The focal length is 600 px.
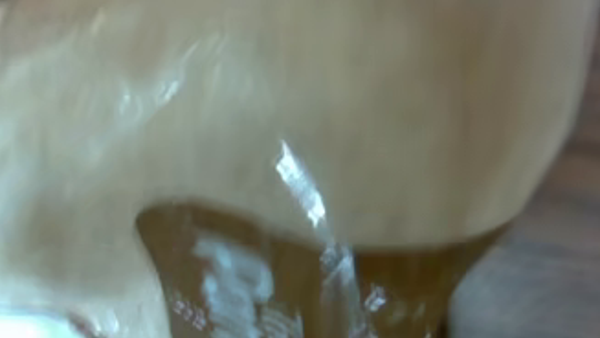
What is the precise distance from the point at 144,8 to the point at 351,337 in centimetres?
7.0

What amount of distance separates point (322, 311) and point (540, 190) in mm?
43

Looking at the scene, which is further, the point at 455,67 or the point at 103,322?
the point at 103,322

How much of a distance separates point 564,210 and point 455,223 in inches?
0.69

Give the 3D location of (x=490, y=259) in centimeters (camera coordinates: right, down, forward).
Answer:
(3.5, 1.7, 11.3)

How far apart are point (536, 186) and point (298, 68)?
0.147 feet

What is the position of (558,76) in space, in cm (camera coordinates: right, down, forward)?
(3.9, -1.4, 9.6)

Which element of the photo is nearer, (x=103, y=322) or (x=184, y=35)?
(x=184, y=35)

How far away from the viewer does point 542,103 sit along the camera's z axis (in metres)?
0.098

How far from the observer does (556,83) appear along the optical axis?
9.7cm

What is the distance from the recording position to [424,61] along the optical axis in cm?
9.6

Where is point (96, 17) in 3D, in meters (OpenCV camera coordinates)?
(-0.035, -0.026, 0.100)

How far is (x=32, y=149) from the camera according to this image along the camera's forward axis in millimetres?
107

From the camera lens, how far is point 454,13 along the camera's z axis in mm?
94

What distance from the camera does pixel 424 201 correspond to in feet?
0.345

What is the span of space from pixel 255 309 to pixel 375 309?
0.073 feet

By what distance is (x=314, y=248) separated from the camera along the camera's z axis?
10.7 centimetres

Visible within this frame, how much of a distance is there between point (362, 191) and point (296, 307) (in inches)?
1.02

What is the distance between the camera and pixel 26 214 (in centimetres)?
11.1

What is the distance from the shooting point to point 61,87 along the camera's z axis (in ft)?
0.339
